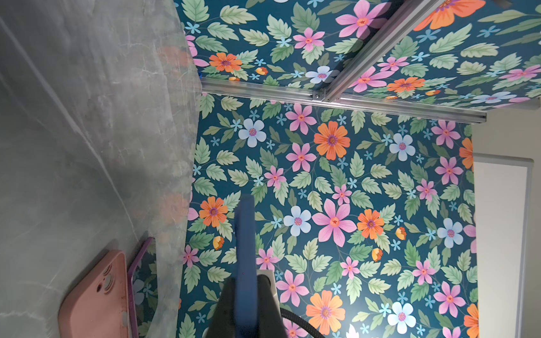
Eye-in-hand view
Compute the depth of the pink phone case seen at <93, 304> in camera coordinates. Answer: 7.3 inches.
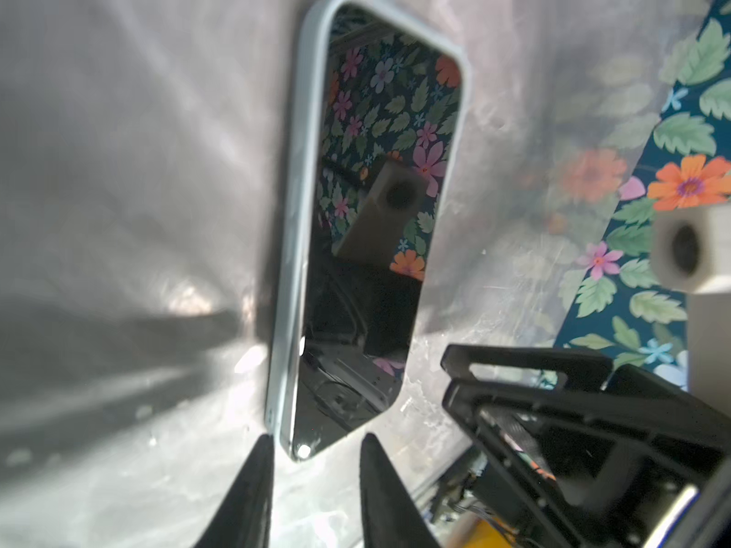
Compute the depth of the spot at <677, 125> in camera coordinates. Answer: 22.3 inches.
